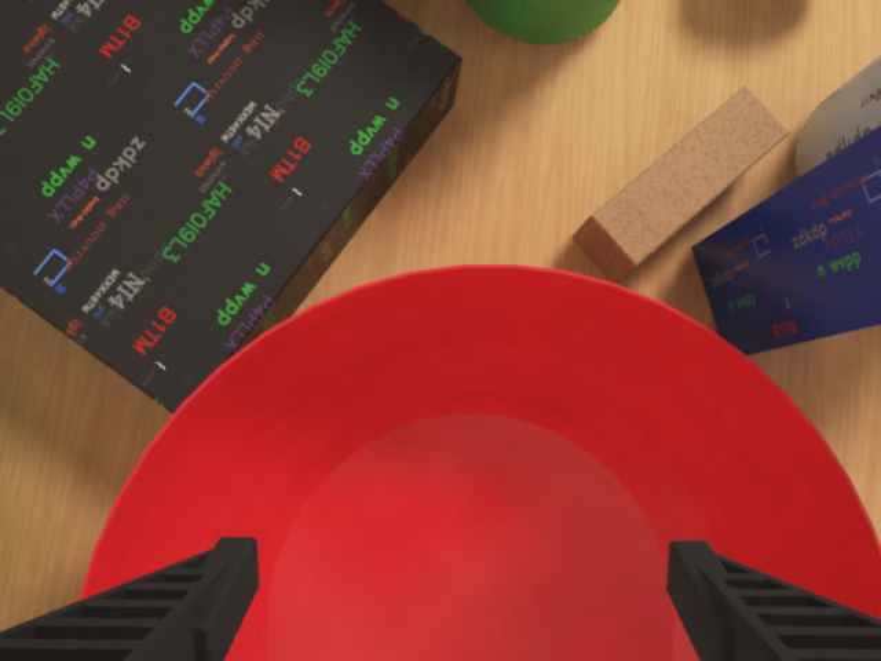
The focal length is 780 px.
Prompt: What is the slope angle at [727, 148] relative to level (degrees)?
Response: 0

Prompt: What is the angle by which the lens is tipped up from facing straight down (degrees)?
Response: 9

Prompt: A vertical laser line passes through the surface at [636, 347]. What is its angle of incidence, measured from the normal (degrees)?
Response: 65

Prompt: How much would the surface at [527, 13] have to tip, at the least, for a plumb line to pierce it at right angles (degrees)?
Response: 90

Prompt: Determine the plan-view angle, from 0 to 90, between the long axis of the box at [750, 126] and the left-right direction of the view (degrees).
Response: 41

